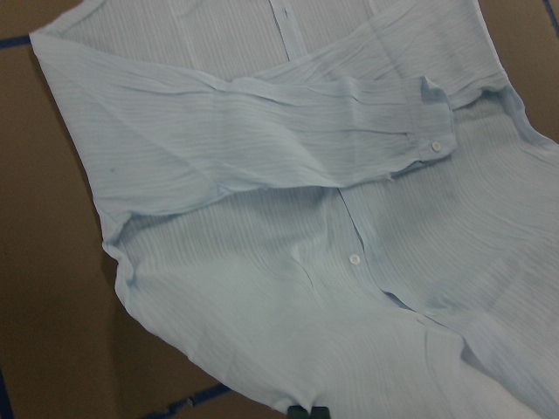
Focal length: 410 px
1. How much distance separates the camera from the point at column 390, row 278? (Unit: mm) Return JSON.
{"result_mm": 396}
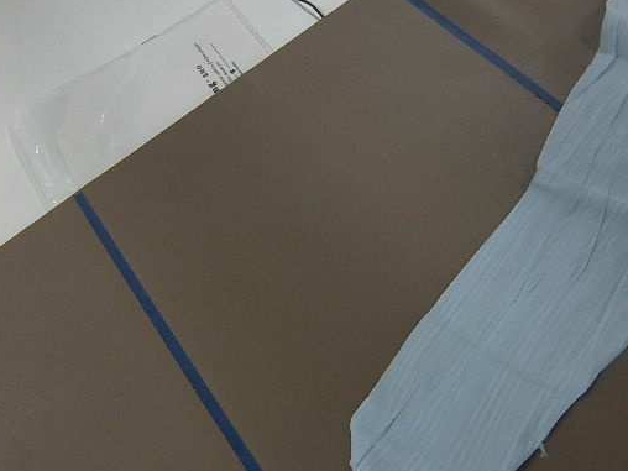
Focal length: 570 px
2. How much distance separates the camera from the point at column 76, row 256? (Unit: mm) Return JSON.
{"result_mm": 558}
